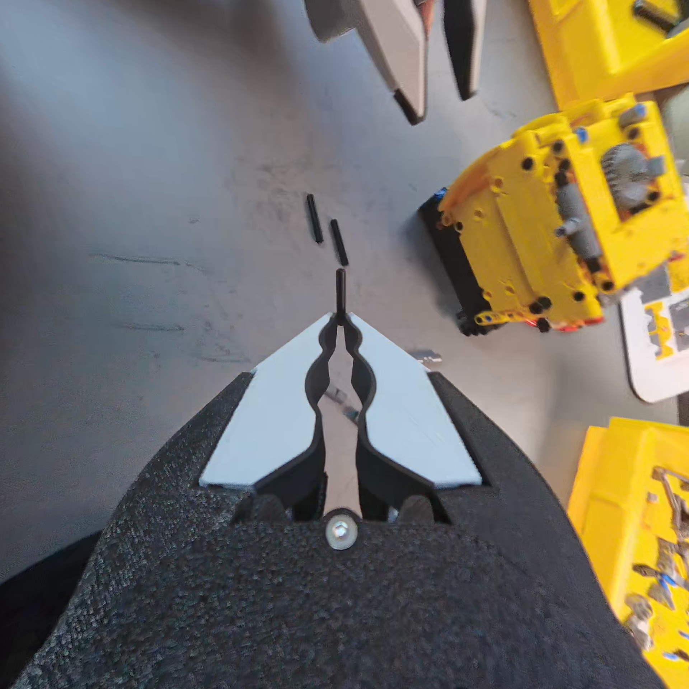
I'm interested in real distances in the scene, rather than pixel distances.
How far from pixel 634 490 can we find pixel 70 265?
1.261 feet

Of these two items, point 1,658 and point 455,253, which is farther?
point 455,253

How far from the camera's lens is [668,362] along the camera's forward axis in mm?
303

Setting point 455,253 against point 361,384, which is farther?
point 455,253

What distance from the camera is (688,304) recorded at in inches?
11.85

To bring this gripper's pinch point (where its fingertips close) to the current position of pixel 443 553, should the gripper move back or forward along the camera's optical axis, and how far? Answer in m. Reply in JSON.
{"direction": "back", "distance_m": 0.104}

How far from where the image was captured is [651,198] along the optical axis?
14.7cm

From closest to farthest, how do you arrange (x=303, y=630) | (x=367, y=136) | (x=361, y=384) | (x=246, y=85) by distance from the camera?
(x=303, y=630) < (x=361, y=384) < (x=246, y=85) < (x=367, y=136)

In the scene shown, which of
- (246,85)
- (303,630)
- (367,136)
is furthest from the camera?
(367,136)

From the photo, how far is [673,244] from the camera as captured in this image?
14.4 cm

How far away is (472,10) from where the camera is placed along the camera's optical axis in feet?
0.37

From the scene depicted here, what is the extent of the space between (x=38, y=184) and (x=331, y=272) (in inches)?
6.20

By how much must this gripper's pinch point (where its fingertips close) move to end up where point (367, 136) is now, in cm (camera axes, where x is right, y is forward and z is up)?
(1.7, 5.5, 13.5)

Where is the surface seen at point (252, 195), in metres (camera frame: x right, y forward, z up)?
(-0.057, 0.181, 0.093)

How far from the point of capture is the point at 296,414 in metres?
0.08

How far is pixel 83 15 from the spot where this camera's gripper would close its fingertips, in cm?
21.4

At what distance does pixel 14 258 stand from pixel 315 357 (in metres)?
0.17

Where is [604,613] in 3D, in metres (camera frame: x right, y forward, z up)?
(0.041, 0.046, -0.042)

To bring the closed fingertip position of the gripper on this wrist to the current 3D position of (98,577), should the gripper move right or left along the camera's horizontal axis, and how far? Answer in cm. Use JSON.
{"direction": "left", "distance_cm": 4.2}

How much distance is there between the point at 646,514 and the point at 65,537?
17.74 inches

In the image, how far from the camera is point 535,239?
14.2cm

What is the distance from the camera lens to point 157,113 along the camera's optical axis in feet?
0.54

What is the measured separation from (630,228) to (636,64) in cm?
18.7

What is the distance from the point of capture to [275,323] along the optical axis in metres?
0.18

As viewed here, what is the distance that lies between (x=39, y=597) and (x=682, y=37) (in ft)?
1.58

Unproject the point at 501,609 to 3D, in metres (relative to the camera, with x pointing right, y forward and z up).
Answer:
(0.023, 0.043, -0.039)
